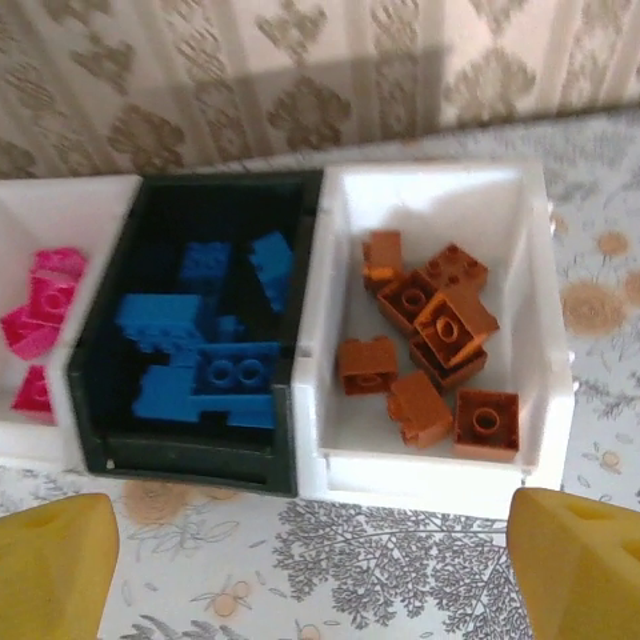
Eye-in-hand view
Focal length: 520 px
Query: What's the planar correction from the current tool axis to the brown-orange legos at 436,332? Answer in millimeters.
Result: 73 mm to the right, 58 mm down
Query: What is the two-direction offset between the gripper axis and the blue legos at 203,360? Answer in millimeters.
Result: 56 mm to the left, 68 mm down
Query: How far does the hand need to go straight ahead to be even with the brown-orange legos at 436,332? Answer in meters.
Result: 0.191 m
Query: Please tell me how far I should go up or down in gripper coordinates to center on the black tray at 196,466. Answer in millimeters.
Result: 113 mm down
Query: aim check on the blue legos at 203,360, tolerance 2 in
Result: no
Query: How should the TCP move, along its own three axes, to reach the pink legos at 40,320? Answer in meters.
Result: 0.175 m to the left, 0.073 m down, 0.241 m forward
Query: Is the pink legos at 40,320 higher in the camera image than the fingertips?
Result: yes
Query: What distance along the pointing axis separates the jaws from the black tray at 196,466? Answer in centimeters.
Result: 14.6 cm
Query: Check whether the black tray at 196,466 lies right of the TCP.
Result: no
